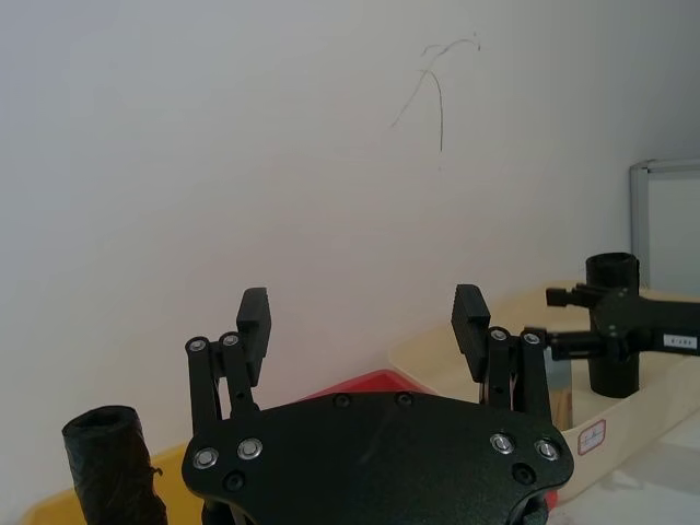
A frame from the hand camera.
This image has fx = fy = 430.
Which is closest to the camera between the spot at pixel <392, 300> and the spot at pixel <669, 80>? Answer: Looking at the spot at pixel <392, 300> and the spot at pixel <669, 80>, the camera sits closer to the spot at pixel <392, 300>.
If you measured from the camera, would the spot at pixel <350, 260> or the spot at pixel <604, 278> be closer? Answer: Of the spot at pixel <350, 260> and the spot at pixel <604, 278>, the lower depth value goes to the spot at pixel <604, 278>.
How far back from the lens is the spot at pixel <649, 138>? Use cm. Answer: From the look of it, the spot at pixel <649, 138> is 80.5 centimeters from the camera.
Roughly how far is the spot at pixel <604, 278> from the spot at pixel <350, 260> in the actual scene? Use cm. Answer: Taking depth into account, the spot at pixel <604, 278> and the spot at pixel <350, 260> are 27.6 centimeters apart.
